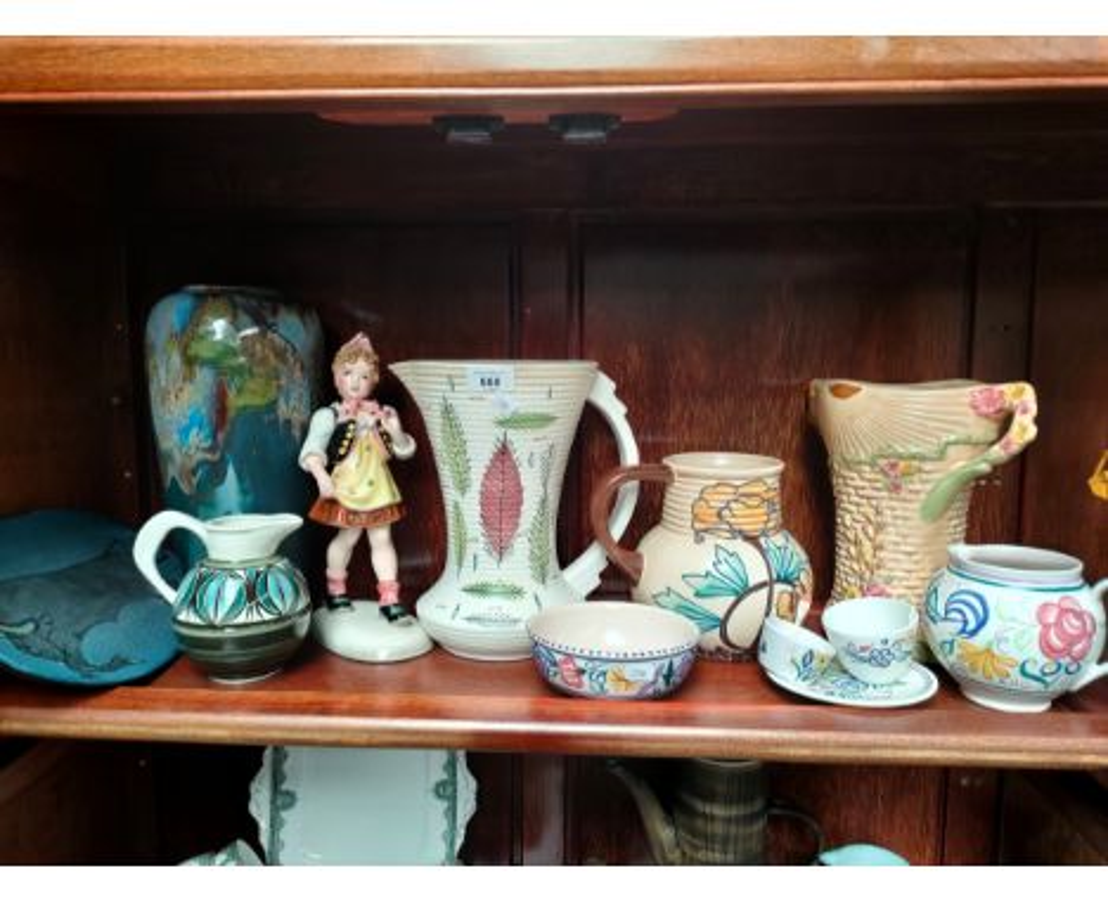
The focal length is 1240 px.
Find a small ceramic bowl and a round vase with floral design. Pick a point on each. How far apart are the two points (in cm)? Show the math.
Small ceramic bowl: pixel (614, 649), depth ≈ 88.3 cm
Round vase with floral design: pixel (713, 547), depth ≈ 92.4 cm
Difference across the image ≈ 10.3 cm
Depth difference = 92.4 - 88.3 = 4.1 cm
Distance = √(difference across the image² + depth difference²) = √(10.3² + 4.1²) = 11.1 cm
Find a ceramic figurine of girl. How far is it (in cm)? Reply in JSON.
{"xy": [358, 476], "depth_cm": 96.0}
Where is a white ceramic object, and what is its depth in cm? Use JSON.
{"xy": [507, 493], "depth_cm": 93.3}
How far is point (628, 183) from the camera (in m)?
1.034
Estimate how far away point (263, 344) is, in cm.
95.1
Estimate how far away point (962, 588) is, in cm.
86.6
